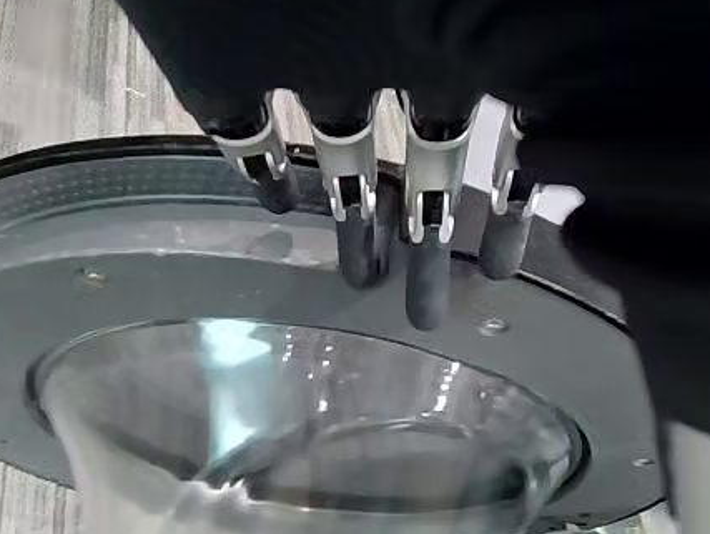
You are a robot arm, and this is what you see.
Query: How far away from the viewer does the spot at (303, 283) sit? Roughly is fine. Say it as you would aloud.
Result: nineteen centimetres
Query: Which is nearer to the camera, would you say: the spot at (202, 102) or the spot at (32, 508)?
Result: the spot at (202, 102)
Query: Work out how far the spot at (456, 227) is from the camera's viewpoint. Roughly is fine. Say it as you would aloud.
Result: sixteen centimetres
Query: Depth comparison between the spot at (138, 325) and the spot at (547, 273): which is farther?
Result: the spot at (138, 325)
Query: what depth is the spot at (509, 253) at
Roughly is fine. Say it as you would aloud.
Result: sixteen centimetres
Query: How long would a straight line from the spot at (547, 273) to the spot at (138, 325) be? Roughly is fine. Say it as you would aloud.
Result: sixteen centimetres
